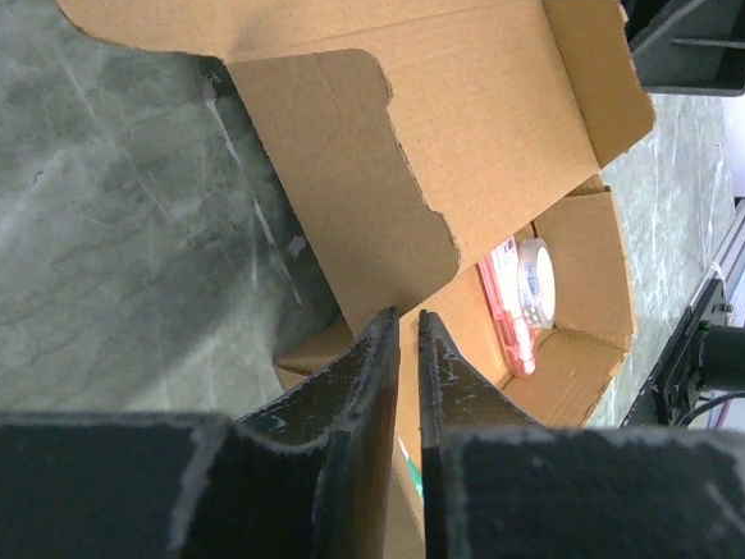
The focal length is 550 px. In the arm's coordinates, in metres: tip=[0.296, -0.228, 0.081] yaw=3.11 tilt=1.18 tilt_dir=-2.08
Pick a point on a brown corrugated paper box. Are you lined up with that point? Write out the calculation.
Brown corrugated paper box: at (446, 99)
Where the gripper would land, going straight down: (268, 312)
Error right in the picture ≈ 0.043 m
Error up in the picture ≈ 0.077 m
Picture right, in the arm's axes = (cos(yaw), sin(yaw)) = (cos(3.11), sin(3.11)) = (-1.000, 0.032)
Picture up, in the arm's axes = (-sin(yaw), cos(yaw)) = (-0.032, -1.000)
Move = error right × picture right + error up × picture up = 0.043 × (-1.000, 0.032) + 0.077 × (-0.032, -1.000) = (-0.045, -0.076) m
New position = tip + move = (0.296, -0.228) + (-0.045, -0.076) = (0.251, -0.304) m
Distance to move = √((-0.045)² + (-0.076)²) = 0.088 m
Lined up (within 0.02 m)? 0.088 ≥ 0.02, so no
